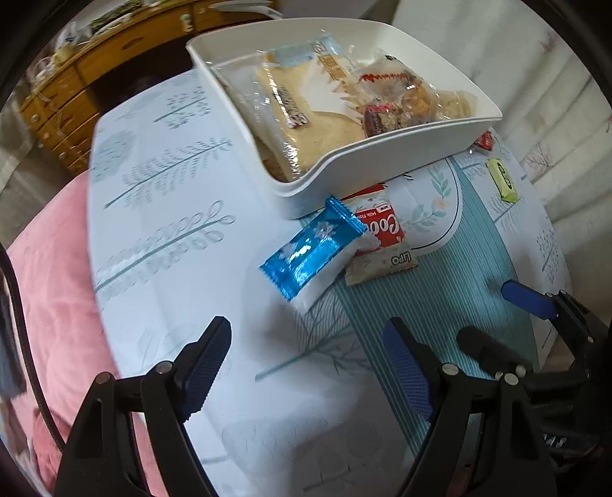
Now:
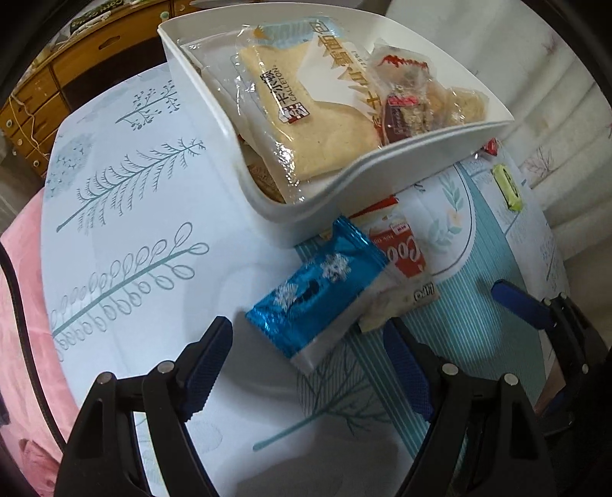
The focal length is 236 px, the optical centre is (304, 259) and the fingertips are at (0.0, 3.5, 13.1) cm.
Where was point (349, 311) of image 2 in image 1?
[333, 263]
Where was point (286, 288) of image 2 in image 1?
[289, 247]
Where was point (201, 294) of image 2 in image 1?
[227, 252]
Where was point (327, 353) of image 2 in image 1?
[319, 296]
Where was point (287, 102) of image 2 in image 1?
[292, 113]
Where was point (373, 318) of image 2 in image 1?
[356, 274]
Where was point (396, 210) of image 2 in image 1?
[382, 194]
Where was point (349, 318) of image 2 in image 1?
[334, 269]
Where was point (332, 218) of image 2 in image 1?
[324, 197]
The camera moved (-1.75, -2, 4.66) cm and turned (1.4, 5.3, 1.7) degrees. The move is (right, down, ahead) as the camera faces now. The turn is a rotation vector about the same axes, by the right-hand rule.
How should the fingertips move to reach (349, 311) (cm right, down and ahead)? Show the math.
Same point in image 1: (333, 263)
Lens distortion: small
Without the rotation = (333, 263) rotated by (-1.4, -5.3, -1.7) degrees = (311, 268)
Parallax in y = 268 - 311 = -43 px
Pixels from centre = 268 - 259 = 9 px
Depth = (focal length · move down - pixels from centre · move ahead) / parallax = (236 · (-2) - 9 · 4.66) / (-43) = (-472 - 41.94) / (-43) = -513.94 / (-43) = 12.0 cm
Right of the camera ≈ 2.3 cm
Down from the camera ≈ 2.8 cm
Offset = (right, down, depth) - fingertips = (2.3, 2.8, 12.0) - (0.0, 3.5, 13.1) = (2.3, -0.7, -1.1) cm
Between the fingers? maybe
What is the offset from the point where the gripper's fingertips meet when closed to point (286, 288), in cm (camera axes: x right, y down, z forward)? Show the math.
Same point in image 1: (289, 247)
Lens distortion: small
Without the rotation = (289, 247) rotated by (-1.4, -5.3, -1.7) degrees = (267, 253)
Parallax in y = 253 - 288 = -35 px
Pixels from centre = 253 - 259 = -6 px
Depth = (focal length · move down - pixels from centre · move ahead) / parallax = (236 · (-2) - (-6) · 4.66) / (-35) = (-472 - (-27.96)) / (-35) = -444.04 / (-35) = 12.7 cm
Right of the camera = (x - centre x) · depth / focal length = (286 - 304) · 12.7 / 236 = -1.0 cm
Down from the camera = (y - centre y) · depth / focal length = (288 - 259) · 12.7 / 236 = 1.6 cm
Offset = (right, down, depth) - fingertips = (-1.0, 1.6, 12.7) - (0.0, 3.5, 13.1) = (-1.0, -1.9, -0.4) cm
Between the fingers? no
